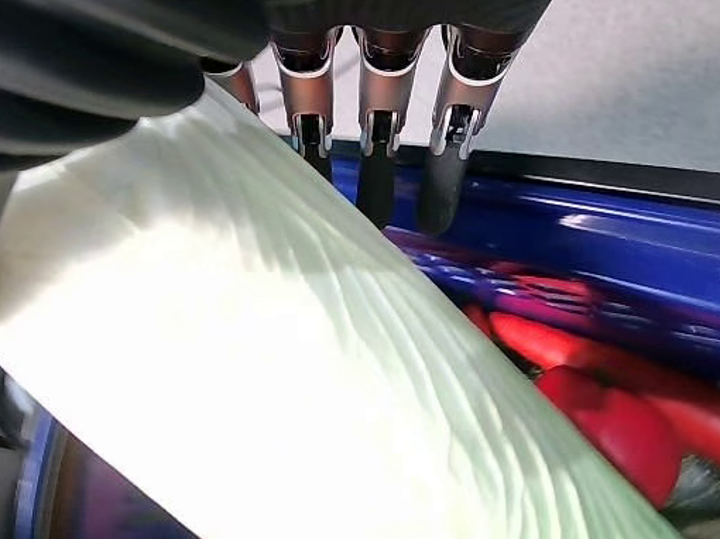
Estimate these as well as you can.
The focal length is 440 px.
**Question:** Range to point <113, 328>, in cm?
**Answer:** Roughly 10.4 cm.

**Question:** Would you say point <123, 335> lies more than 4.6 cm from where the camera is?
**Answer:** Yes.

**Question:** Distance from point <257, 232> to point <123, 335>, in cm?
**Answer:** Roughly 4.0 cm.

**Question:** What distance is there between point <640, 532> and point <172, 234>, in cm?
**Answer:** Roughly 15.3 cm.

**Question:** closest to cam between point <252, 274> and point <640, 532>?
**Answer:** Point <252, 274>.

